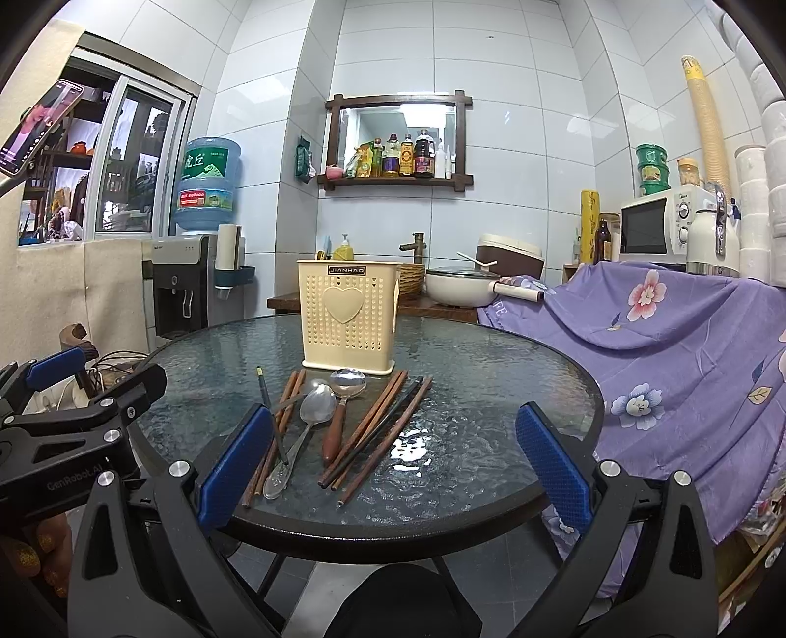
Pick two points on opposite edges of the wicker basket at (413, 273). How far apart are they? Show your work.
True size ≈ 12.0 cm
Edges: (412, 263), (412, 294)
Size in the image = 294 − 263 = 31 px
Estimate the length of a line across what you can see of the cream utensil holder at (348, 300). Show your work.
True size ≈ 13.5 cm
Edges: (301, 314), (395, 319)
Size in the image = √((395 − 301)² + (319 − 314)²) = 94 px
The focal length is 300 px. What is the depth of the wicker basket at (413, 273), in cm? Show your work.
Depth = focal length × true size ÷ size in the image = 300 × 12.0 ÷ 31 = 116.1 cm
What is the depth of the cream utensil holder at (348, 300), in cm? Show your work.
Depth = focal length × true size ÷ size in the image = 300 × 13.5 ÷ 94 = 43.1 cm
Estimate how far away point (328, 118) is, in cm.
138.6
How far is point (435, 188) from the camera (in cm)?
138.9
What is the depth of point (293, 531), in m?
0.141
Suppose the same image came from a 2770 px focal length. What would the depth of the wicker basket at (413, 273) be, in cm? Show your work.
Depth = focal length × true size ÷ size in the image = 2770 × 12.0 ÷ 31 = 1072.3 cm
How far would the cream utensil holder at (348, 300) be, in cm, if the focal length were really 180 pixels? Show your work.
Depth = focal length × true size ÷ size in the image = 180 × 13.5 ÷ 94 = 25.9 cm
